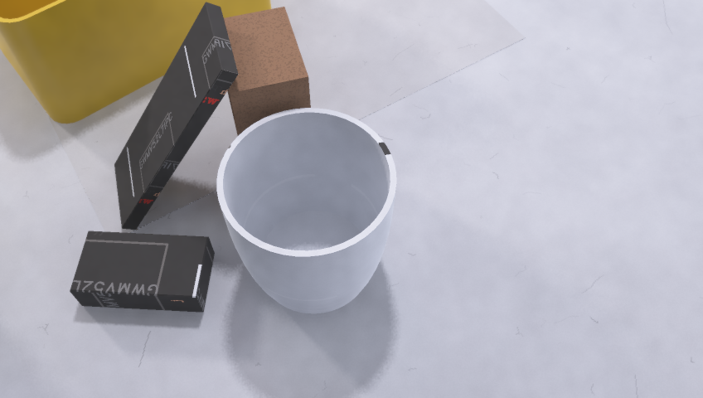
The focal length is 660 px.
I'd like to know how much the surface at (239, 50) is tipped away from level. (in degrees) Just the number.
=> 0
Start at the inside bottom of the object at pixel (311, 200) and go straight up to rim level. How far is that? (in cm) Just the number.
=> 9
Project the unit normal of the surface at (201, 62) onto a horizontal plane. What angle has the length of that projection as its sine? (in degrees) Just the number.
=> 55
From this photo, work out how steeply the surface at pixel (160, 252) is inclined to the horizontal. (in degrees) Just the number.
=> 0
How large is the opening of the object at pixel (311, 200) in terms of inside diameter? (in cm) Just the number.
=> 9
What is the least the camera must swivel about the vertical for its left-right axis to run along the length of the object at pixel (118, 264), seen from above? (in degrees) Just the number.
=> 3
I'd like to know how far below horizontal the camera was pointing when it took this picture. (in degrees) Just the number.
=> 57
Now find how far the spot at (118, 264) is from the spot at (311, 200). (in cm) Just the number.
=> 12
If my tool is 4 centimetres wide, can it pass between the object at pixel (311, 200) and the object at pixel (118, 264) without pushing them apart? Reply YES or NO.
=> NO
